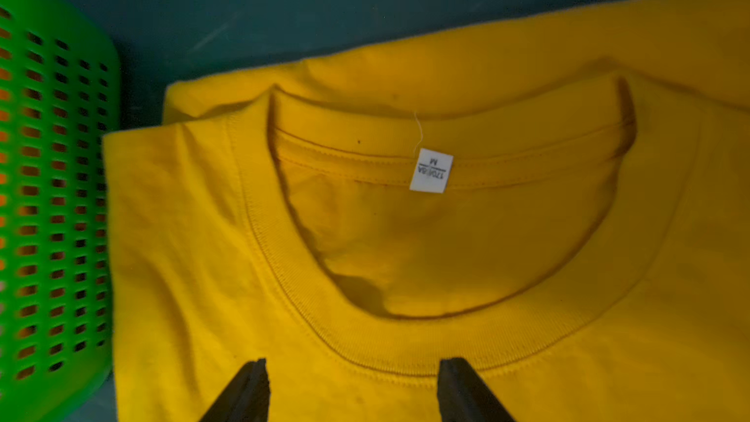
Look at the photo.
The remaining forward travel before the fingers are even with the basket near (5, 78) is 7 cm.
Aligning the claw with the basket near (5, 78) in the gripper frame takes 13 cm left and 7 cm up.
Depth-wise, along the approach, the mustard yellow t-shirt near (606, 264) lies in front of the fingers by 4 cm.
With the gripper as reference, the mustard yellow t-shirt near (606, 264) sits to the right.
